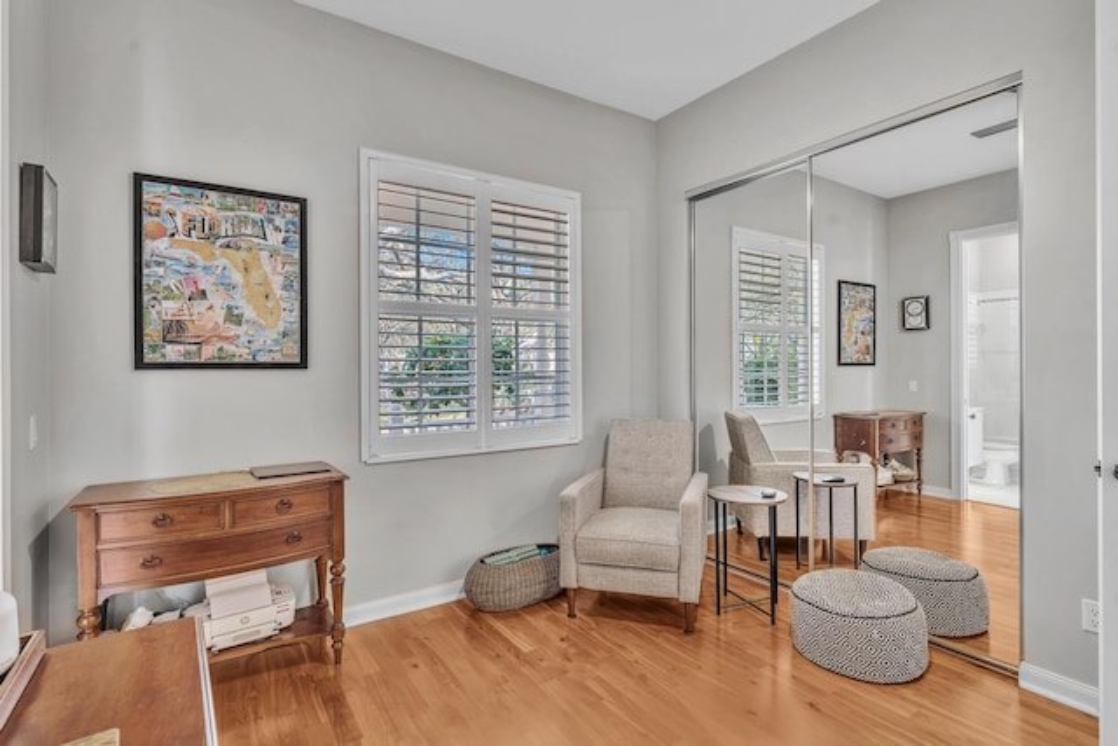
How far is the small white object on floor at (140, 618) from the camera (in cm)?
216.2
